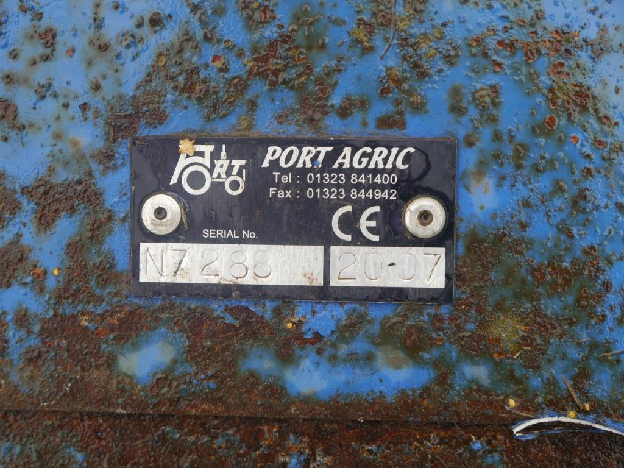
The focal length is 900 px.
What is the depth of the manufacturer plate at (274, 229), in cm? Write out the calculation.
Edge pixels: (131, 215), (455, 221)
True span ≈ 7.6 cm
Apparent span = sqrt((455 - 131)^2 + (221 - 215)^2) = 324 px
Distance from the camera = focal length * true span / apparent span = 900 * 7.6 / 324 = 21.1 cm
